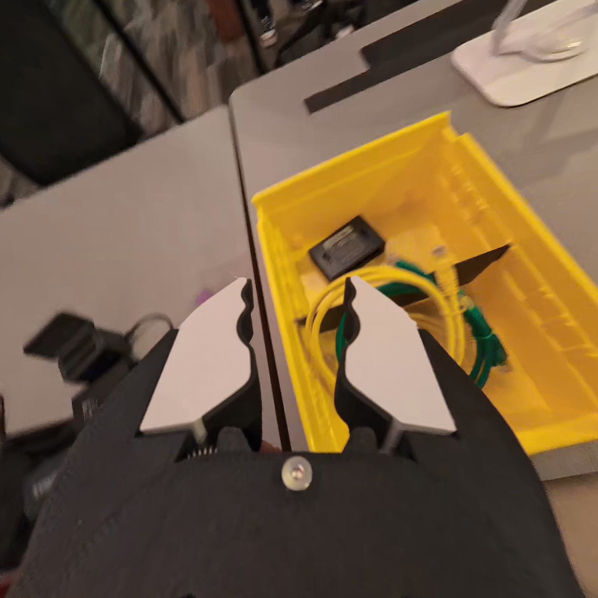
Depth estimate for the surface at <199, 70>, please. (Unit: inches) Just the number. 80.0
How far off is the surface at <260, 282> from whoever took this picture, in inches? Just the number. 15.1
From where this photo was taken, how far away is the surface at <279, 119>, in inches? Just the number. 18.8
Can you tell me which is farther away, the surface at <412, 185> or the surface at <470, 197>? surface at <412, 185>
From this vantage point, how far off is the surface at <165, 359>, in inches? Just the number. 3.1
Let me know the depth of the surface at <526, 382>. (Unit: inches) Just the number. 9.3
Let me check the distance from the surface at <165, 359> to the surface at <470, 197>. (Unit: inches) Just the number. 11.4
